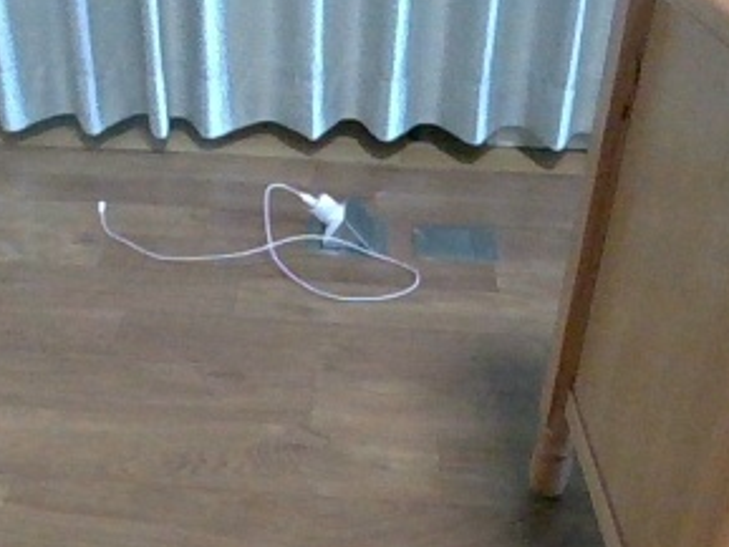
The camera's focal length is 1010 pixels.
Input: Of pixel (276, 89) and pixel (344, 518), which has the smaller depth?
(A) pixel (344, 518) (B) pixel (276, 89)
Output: A
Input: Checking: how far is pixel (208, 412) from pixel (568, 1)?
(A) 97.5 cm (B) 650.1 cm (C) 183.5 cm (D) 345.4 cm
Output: A
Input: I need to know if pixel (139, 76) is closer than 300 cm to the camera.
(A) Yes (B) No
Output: A
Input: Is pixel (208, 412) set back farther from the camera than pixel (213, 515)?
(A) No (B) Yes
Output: B
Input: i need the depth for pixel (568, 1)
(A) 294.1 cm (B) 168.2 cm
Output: B
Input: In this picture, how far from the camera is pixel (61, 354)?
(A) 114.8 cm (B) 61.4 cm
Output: A
